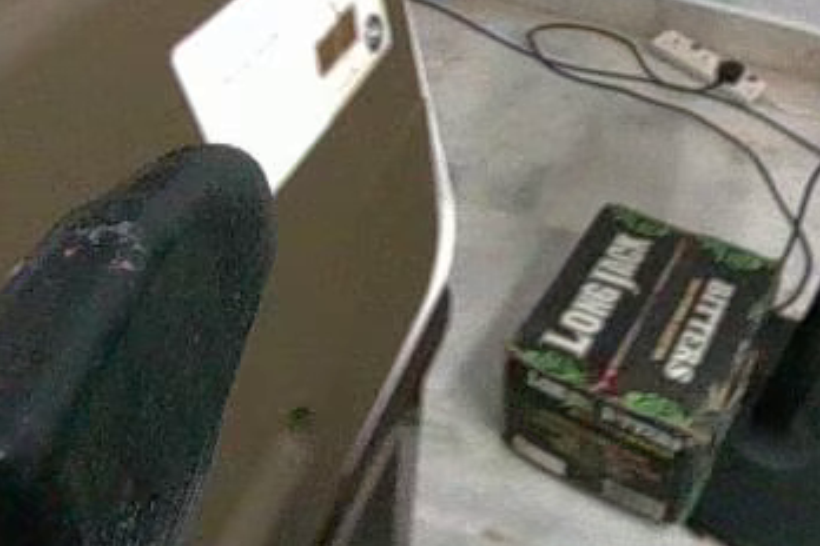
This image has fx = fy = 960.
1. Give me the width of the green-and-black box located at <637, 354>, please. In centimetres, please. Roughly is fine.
roughly 19 cm
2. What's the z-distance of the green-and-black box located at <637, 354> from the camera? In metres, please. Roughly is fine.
It's 0.84 m away.
